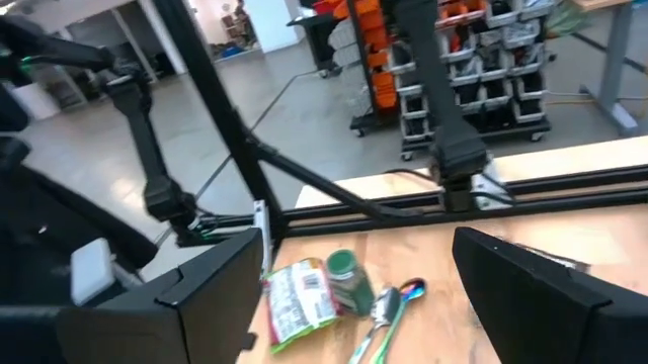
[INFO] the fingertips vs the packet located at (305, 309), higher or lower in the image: higher
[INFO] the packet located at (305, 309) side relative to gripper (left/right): left
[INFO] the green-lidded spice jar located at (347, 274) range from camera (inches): 17.2
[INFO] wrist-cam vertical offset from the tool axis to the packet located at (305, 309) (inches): down by 11.6
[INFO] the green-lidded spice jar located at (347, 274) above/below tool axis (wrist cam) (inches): down by 8.3
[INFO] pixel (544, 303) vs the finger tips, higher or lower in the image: lower
